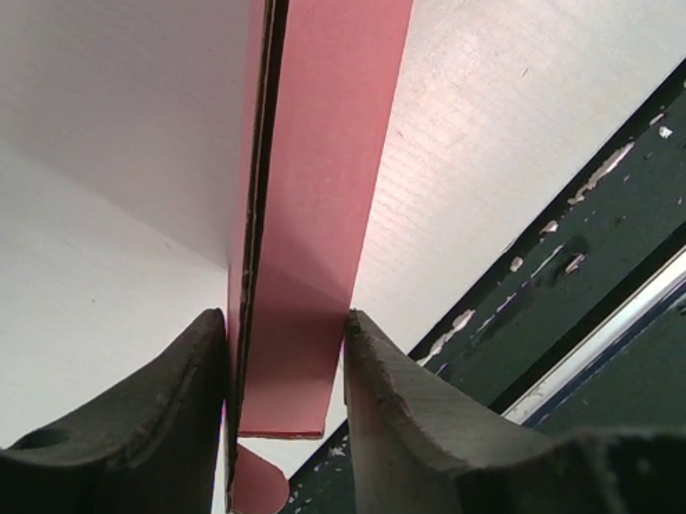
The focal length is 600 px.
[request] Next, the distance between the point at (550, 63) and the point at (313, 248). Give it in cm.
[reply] 11.6 cm
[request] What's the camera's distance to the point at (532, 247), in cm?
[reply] 22.3 cm
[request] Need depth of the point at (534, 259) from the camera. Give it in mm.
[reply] 225 mm
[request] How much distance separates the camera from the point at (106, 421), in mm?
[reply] 76 mm
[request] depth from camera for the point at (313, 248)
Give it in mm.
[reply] 122 mm
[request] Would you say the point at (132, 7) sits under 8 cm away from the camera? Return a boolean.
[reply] false
